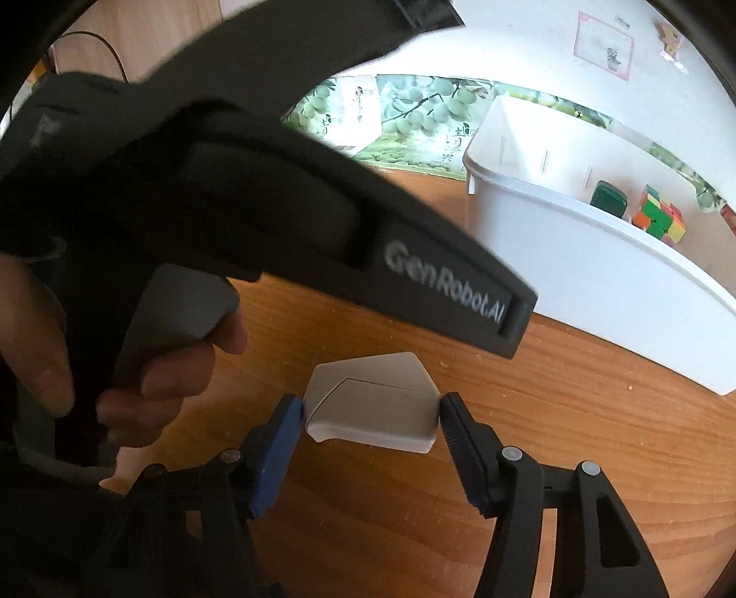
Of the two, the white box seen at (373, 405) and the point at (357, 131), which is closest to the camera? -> the white box seen at (373, 405)
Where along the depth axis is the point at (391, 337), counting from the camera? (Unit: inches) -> 6.5 inches
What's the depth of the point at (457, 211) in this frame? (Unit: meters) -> 0.226 meters
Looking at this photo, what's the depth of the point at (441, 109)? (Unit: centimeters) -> 28.2 centimeters
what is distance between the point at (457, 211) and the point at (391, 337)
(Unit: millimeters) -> 138 millimeters
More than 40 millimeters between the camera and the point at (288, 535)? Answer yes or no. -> yes
